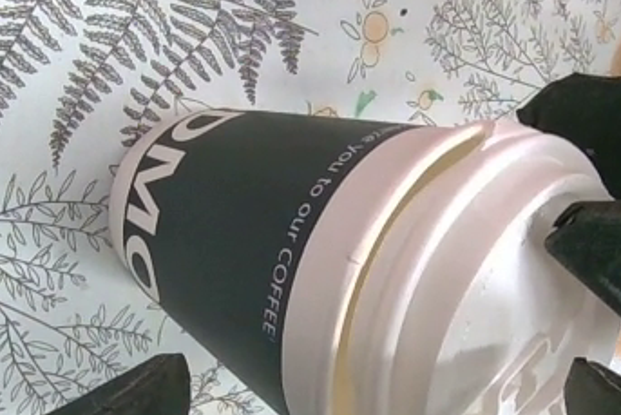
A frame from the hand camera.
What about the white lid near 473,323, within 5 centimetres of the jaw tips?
yes
